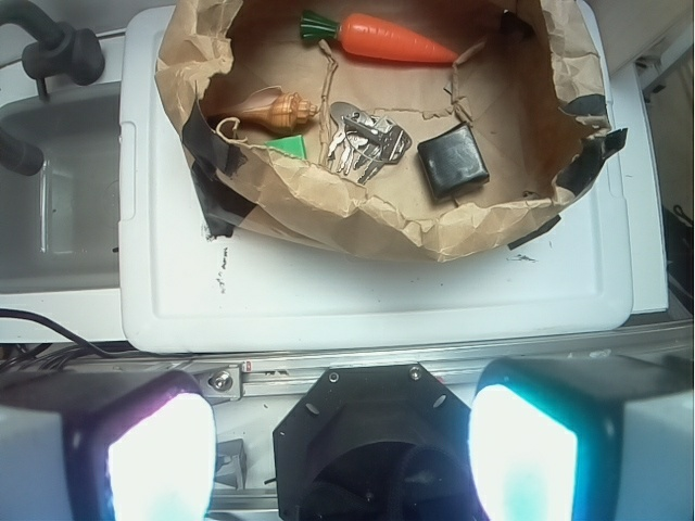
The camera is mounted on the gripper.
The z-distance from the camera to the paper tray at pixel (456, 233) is 18.3 centimetres.
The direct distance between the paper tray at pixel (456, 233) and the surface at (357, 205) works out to 5.4 centimetres.
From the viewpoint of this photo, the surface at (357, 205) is 17.3 centimetres away.
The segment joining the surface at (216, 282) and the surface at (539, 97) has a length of 29.4 centimetres.
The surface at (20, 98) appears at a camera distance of 30.4 centimetres.
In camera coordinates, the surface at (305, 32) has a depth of 27.6 centimetres.
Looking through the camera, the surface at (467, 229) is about 18.3 centimetres away.
